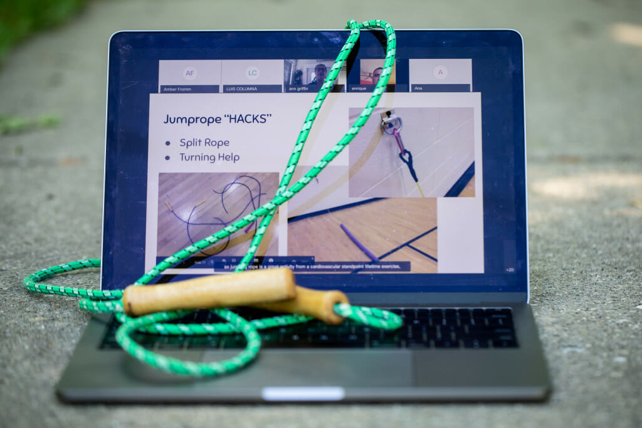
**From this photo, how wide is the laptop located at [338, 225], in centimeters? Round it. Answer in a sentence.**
The width across the laptop located at [338, 225] works out to 32 centimeters.

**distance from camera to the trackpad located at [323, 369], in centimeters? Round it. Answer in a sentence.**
From the viewpoint of this photo, the trackpad located at [323, 369] is 53 centimeters away.

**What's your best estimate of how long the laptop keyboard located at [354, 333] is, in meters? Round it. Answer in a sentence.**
Measured along its longest side, the laptop keyboard located at [354, 333] is about 0.27 meters.

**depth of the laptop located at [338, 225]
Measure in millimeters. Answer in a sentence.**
Looking through the camera, the laptop located at [338, 225] is about 628 millimeters away.

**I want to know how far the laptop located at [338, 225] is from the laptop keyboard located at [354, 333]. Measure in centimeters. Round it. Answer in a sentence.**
Taking depth into account, the laptop located at [338, 225] and the laptop keyboard located at [354, 333] are 9 centimeters apart.

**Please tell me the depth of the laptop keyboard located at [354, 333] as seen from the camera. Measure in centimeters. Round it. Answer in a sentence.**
The camera is separated from the laptop keyboard located at [354, 333] by 57 centimeters.

